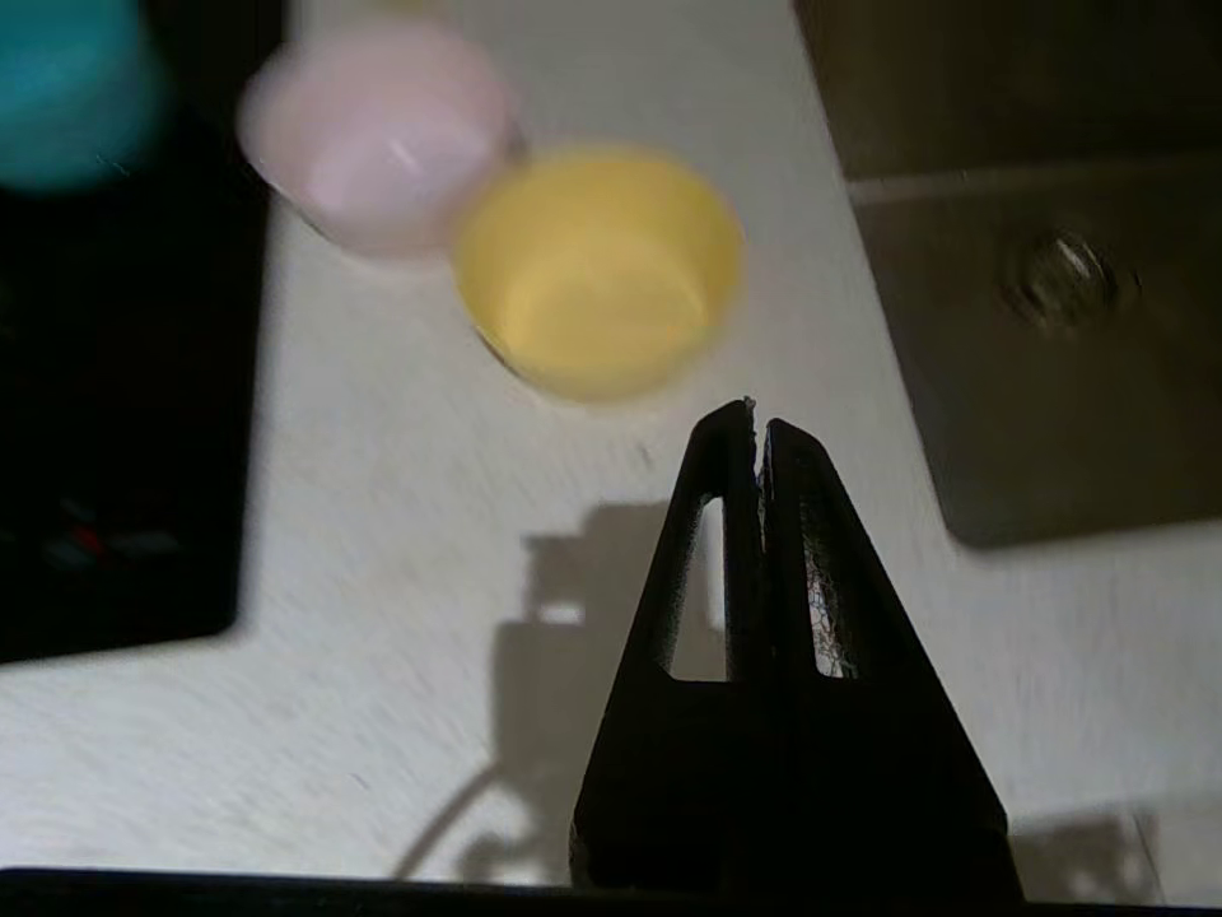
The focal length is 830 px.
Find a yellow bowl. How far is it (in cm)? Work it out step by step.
Location: (596, 256)
Opposite edges: (497, 352), (702, 181)
Size in the image = √((702 - 497)² + (352 - 181)²) = 267 px
Actual size ≈ 12.0 cm
Depth = focal length × actual size / size in the image = 830 × 12.0 / 267 = 37.3 cm
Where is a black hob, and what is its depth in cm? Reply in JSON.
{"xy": [59, 310], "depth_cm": 37.5}
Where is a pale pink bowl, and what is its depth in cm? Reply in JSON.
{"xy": [376, 119], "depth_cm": 43.4}
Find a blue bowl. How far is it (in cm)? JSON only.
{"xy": [36, 131], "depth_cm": 36.8}
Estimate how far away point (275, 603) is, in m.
0.325
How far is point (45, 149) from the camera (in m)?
0.377
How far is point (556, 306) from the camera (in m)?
0.384
